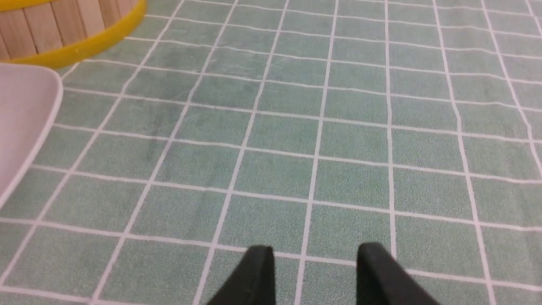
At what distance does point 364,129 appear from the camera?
0.339 m

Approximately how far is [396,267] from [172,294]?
0.168 meters

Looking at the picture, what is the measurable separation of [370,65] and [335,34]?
0.056 meters

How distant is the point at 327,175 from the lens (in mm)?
305

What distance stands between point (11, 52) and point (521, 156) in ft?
1.190

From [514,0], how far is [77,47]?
42.2 centimetres

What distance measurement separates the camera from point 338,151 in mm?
322

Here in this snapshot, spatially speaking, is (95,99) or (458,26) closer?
(95,99)

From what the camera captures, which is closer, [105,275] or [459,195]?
[105,275]

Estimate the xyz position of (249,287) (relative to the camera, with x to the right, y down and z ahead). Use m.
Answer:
(-0.004, 0.025, 0.092)

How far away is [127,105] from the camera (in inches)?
13.93

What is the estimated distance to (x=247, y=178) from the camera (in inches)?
11.87

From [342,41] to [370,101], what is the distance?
9.0 centimetres

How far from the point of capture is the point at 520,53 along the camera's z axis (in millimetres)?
419

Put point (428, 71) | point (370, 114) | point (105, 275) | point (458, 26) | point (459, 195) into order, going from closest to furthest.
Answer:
point (105, 275) < point (459, 195) < point (370, 114) < point (428, 71) < point (458, 26)

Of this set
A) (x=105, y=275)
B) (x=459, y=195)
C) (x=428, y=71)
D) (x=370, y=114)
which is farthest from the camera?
(x=428, y=71)

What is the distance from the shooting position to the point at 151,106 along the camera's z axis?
0.353 metres

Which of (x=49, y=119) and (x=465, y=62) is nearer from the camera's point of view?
(x=49, y=119)

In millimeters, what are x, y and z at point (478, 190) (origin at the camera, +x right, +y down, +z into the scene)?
(127, 23, 296)

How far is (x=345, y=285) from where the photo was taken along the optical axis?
0.806ft

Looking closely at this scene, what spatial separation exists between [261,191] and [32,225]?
12.5 cm

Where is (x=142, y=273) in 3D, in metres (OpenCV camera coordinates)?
(-0.064, 0.061, 0.251)

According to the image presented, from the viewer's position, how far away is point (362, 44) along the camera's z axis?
1.397 feet
